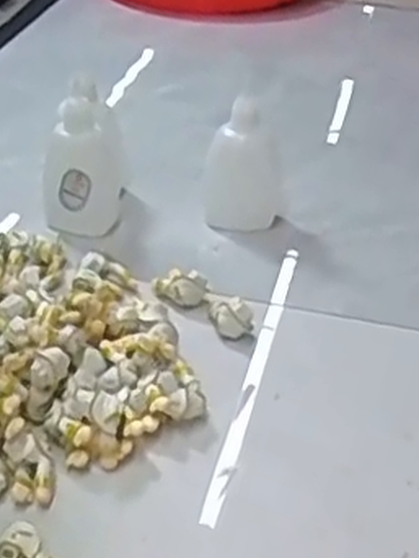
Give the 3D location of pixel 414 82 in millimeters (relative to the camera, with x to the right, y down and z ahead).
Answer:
(169, -162, 758)

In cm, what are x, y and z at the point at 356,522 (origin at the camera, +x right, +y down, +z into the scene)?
(6.1, 10.0, 38.7)

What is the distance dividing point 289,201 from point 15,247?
0.555 feet

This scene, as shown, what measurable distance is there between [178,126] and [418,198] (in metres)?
0.18

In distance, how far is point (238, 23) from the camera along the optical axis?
0.85 metres

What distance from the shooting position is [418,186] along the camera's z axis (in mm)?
610

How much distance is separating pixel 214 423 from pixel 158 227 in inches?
6.74

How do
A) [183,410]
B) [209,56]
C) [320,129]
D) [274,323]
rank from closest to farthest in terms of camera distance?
1. [183,410]
2. [274,323]
3. [320,129]
4. [209,56]

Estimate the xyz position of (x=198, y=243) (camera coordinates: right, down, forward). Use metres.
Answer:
(-0.007, -0.021, 0.552)

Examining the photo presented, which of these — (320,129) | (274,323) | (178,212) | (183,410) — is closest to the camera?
(183,410)

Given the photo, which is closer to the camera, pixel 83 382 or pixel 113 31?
pixel 83 382

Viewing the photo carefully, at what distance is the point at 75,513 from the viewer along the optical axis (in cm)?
38.2

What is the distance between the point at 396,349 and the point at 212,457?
125 mm

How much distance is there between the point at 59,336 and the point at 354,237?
8.57 inches

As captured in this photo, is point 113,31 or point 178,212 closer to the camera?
point 178,212

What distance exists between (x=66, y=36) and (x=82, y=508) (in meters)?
0.53

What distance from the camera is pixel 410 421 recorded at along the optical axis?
431 millimetres

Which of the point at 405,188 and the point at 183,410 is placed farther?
the point at 405,188

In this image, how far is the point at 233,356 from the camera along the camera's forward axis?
469 millimetres

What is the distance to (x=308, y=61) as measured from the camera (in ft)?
2.54

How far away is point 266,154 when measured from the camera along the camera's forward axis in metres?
0.53

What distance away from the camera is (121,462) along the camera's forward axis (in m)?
0.40

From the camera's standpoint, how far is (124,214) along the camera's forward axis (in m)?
0.57
